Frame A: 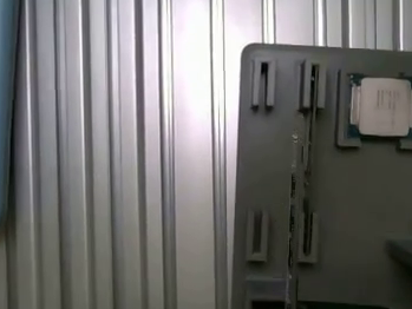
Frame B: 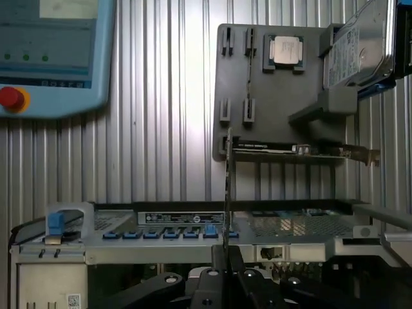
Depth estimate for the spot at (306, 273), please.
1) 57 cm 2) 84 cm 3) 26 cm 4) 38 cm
4
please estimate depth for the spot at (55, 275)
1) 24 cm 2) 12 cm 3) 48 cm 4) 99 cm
1
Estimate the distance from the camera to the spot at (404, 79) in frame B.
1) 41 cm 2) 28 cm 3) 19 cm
1
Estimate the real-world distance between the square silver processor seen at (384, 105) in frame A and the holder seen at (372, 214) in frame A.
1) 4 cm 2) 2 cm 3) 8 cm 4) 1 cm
3
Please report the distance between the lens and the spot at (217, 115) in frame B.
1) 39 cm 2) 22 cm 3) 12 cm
1
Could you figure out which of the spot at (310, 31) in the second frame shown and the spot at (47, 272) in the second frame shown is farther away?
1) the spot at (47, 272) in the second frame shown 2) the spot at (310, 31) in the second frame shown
2
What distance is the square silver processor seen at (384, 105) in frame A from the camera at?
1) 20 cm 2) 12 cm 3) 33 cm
3
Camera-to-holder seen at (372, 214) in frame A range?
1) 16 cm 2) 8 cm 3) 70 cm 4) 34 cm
4
